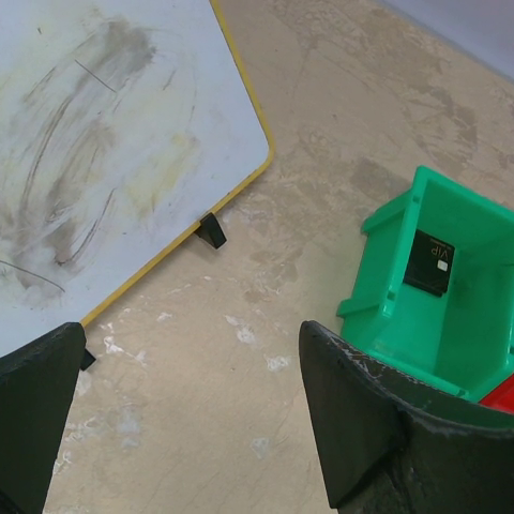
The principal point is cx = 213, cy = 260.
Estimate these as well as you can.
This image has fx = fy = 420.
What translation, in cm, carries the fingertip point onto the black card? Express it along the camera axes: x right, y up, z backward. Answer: (22.7, 2.3, -26.9)
